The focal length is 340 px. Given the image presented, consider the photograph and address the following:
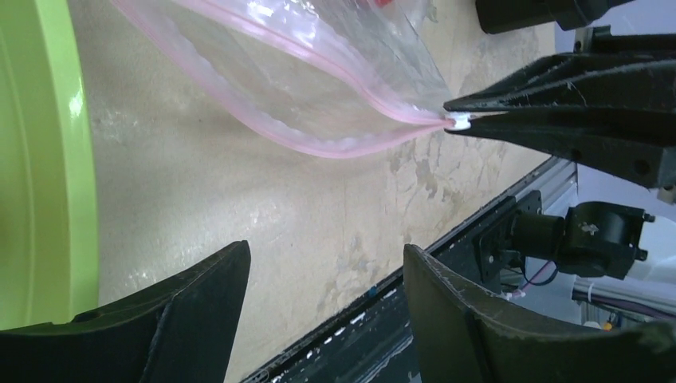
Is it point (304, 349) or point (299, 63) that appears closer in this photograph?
point (299, 63)

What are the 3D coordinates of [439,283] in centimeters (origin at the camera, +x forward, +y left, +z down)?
(9.6, -2.7, 2.5)

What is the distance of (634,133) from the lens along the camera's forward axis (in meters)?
0.176

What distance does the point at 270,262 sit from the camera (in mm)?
260

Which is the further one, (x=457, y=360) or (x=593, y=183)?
(x=593, y=183)

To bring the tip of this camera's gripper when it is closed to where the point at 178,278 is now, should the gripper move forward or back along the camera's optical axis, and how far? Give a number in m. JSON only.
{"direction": "back", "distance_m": 0.048}

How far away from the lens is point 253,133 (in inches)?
9.55

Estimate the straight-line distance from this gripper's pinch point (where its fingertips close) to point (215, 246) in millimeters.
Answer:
115

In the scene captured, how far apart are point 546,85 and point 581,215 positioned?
30.1cm

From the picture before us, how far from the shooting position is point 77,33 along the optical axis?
0.577 ft

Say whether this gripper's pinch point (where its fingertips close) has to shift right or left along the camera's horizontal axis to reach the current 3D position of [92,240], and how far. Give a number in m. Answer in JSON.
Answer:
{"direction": "left", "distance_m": 0.081}

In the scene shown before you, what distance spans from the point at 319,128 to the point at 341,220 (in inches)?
3.22

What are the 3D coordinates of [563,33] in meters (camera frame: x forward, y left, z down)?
(0.577, -0.376, -0.270)

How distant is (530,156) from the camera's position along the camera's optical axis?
550 millimetres

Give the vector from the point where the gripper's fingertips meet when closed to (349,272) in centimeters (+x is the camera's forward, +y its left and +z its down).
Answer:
(16.5, -1.4, 4.8)

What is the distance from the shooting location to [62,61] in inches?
4.40

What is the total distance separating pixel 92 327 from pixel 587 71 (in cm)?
25.5

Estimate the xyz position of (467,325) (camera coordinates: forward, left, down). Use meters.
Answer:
(0.071, -0.026, 0.027)

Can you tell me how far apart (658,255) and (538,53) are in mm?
338

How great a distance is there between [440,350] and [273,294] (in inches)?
7.60

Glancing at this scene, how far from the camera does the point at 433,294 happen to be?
0.319 feet

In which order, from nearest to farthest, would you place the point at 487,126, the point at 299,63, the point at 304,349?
the point at 487,126
the point at 299,63
the point at 304,349

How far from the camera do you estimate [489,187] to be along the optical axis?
46.9 cm

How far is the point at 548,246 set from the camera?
445mm

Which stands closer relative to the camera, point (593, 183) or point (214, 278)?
point (214, 278)

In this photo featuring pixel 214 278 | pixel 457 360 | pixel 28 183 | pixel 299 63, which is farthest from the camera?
pixel 299 63

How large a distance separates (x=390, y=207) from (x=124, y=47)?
0.809 feet
